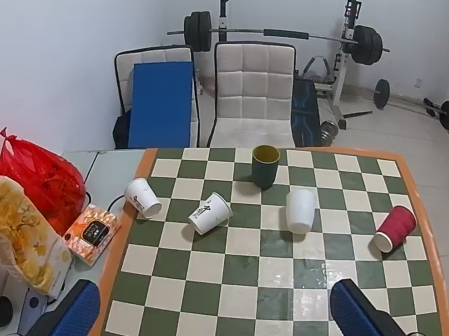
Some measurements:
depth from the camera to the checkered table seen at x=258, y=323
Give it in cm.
Roughly 52.1 cm from the viewpoint.
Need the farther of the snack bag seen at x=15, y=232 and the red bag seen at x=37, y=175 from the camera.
The red bag, it's more distant.
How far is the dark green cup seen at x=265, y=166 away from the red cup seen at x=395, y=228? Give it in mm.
359 mm
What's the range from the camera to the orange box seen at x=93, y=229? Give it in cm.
About 61.5 cm from the camera.
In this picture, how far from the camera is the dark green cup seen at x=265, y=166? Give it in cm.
Depth: 67.2 cm.
